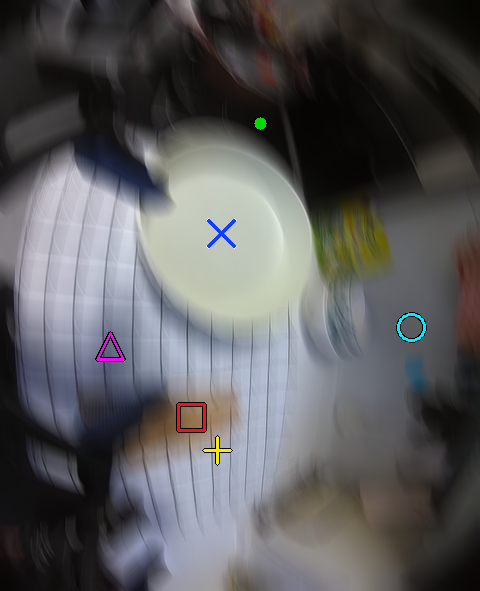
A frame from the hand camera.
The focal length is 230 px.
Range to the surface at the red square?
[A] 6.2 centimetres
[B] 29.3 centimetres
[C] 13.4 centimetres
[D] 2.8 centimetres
B
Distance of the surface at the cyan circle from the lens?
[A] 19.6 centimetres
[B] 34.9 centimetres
B
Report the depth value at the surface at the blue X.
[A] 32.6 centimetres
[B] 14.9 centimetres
A
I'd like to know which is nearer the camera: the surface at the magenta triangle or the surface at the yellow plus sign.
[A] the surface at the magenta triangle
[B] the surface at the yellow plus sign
A
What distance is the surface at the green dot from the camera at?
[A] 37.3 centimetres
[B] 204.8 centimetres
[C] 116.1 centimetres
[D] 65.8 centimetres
A
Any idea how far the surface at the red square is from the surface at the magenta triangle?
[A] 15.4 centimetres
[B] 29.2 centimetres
A
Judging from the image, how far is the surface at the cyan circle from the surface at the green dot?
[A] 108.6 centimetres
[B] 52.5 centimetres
B
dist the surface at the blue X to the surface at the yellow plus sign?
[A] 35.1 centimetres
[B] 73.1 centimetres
A
